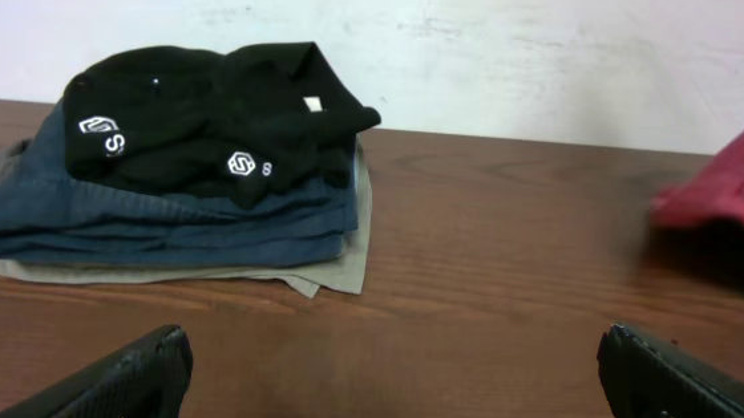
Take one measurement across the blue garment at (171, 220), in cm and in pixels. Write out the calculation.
True span ≈ 21.3 cm
Opposite edges: (11, 175), (311, 261)
Span in the image = √((311 − 11)² + (261 − 175)²) = 312 px
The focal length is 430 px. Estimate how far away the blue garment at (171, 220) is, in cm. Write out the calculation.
Distance from the camera = focal length × true span ÷ span in the image = 430 × 21.3 ÷ 312 = 29.4 cm
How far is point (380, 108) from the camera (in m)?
0.60
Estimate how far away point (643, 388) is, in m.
0.08
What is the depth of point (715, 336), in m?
0.34
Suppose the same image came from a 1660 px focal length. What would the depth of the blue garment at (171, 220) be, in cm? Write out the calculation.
Distance from the camera = focal length × true span ÷ span in the image = 1660 × 21.3 ÷ 312 = 113.3 cm
